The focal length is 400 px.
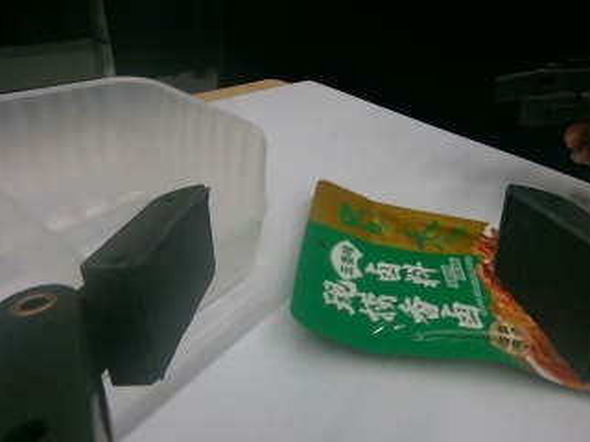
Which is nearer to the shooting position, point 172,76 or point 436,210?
point 436,210

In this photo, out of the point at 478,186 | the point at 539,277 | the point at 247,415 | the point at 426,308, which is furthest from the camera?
the point at 478,186

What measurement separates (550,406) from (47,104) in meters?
0.34

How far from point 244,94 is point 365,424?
47.4 cm

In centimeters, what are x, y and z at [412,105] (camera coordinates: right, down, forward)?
(36.4, -35.8, 121.5)

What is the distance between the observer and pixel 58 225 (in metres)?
0.29

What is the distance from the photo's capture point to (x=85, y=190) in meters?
0.30

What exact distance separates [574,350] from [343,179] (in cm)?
32.7

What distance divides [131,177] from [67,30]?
2.06 metres

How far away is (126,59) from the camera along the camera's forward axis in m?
2.32

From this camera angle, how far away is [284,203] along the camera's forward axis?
0.35 metres

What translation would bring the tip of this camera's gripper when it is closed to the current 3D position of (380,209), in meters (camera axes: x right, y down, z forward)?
(0.060, -0.006, 0.234)

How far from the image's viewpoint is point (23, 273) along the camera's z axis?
9.56 inches

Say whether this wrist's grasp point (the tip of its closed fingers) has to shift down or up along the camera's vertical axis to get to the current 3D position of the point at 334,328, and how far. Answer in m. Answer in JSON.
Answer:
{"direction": "down", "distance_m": 0.065}

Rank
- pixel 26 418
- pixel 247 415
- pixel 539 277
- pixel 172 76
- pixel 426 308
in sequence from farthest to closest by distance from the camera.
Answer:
1. pixel 172 76
2. pixel 426 308
3. pixel 247 415
4. pixel 539 277
5. pixel 26 418

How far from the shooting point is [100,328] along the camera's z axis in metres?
0.07

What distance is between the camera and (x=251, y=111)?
0.52 m

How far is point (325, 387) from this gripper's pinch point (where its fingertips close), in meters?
0.14

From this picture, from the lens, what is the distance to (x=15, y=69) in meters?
1.55

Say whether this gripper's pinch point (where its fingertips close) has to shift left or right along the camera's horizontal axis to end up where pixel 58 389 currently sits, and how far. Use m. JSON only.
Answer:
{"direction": "left", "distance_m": 0.044}

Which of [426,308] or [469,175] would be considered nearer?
[426,308]

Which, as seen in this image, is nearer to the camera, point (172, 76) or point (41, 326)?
point (41, 326)

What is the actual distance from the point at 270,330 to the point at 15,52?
5.766 feet

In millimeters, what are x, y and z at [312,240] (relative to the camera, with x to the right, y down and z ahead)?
(13, 14, 284)

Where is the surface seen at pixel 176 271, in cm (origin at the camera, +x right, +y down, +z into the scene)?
(-2.4, 1.0, 8.3)

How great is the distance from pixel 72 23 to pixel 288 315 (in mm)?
2228

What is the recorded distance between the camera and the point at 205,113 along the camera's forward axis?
26.6 centimetres
